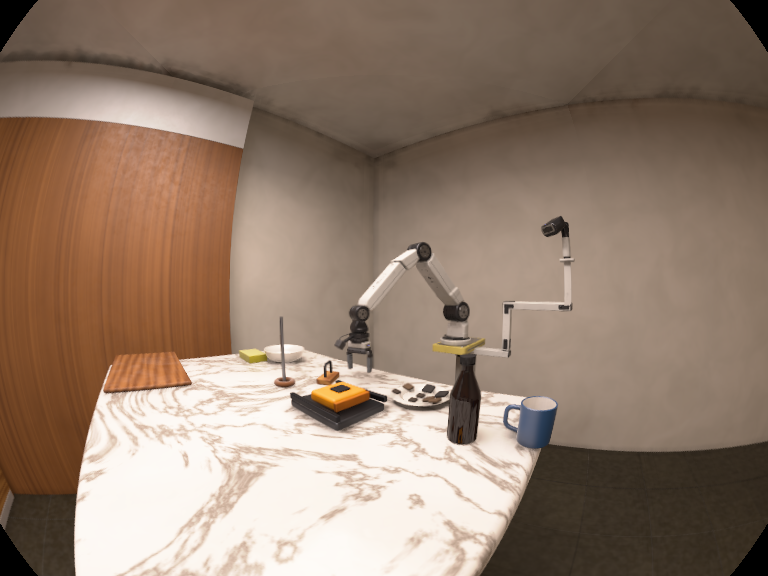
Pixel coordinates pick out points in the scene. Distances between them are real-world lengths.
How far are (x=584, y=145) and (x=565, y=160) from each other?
0.22 m

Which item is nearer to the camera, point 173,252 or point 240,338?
point 173,252

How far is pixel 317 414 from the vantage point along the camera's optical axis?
1.942ft

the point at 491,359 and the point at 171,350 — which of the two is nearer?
the point at 171,350

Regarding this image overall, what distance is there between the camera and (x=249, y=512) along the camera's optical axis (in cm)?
26.0

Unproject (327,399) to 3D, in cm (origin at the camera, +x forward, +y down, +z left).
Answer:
(60.8, 26.9, 13.6)

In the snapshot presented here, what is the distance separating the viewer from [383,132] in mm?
2359

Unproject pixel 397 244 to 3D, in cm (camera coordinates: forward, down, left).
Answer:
(270.0, -43.7, -13.5)

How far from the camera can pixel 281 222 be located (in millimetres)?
2054

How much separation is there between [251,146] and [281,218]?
66.5 centimetres

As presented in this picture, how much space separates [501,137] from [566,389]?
213.9 cm

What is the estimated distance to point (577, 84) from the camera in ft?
4.14

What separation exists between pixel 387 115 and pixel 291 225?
128.6 centimetres

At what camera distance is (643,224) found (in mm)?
1265

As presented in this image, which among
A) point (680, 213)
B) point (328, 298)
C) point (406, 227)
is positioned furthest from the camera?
point (406, 227)

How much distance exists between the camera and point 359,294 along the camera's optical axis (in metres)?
2.74

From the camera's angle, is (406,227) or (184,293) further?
(406,227)

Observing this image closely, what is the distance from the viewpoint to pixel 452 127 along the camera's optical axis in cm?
221.3

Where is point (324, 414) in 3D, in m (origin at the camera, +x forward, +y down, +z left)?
(0.570, 0.292, 0.137)

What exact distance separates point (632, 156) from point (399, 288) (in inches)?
96.12

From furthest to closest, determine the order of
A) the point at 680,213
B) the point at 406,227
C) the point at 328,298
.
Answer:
the point at 406,227 > the point at 328,298 > the point at 680,213

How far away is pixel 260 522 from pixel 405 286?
2.44 meters

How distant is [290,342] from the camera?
2.11 m
